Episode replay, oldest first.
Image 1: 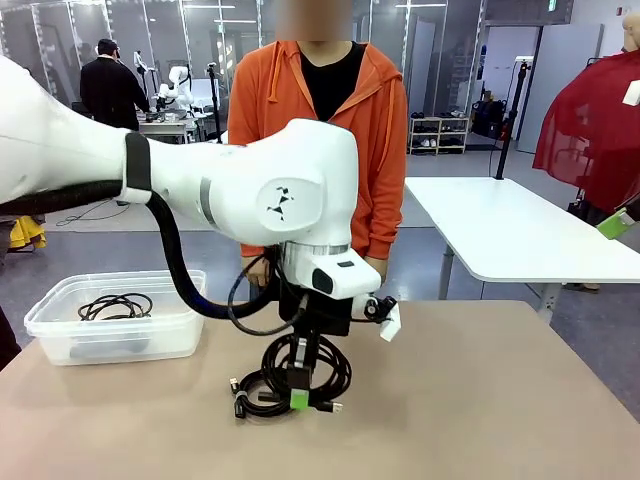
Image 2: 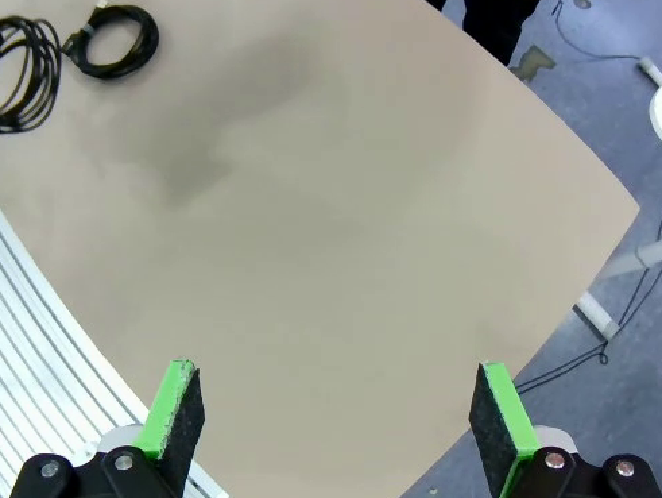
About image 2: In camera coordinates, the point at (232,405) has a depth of 496 mm.
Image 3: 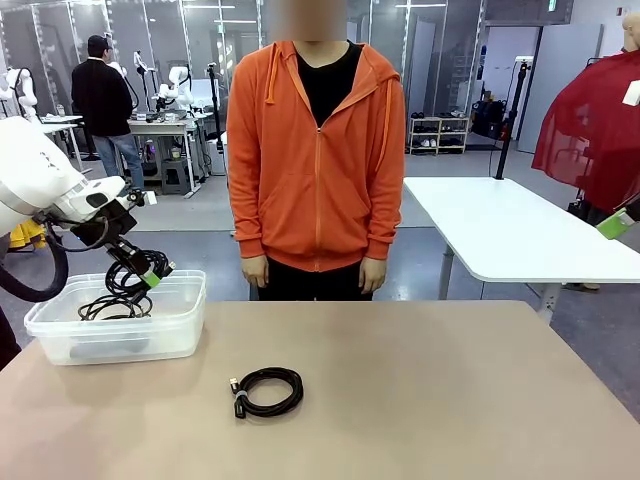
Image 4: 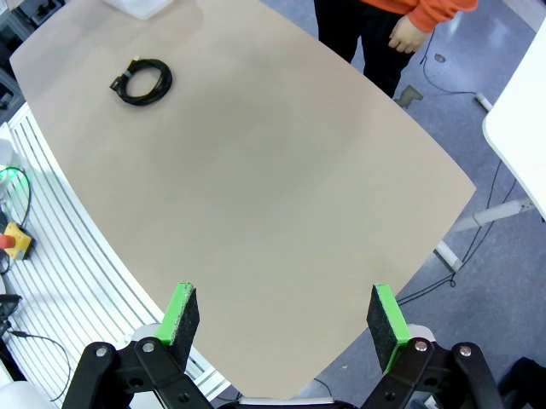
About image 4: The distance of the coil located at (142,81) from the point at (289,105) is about 322 mm.
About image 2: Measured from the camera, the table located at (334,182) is 544 mm away.
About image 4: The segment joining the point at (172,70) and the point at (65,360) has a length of 762 mm.
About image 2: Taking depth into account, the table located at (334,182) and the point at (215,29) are 266 mm apart.
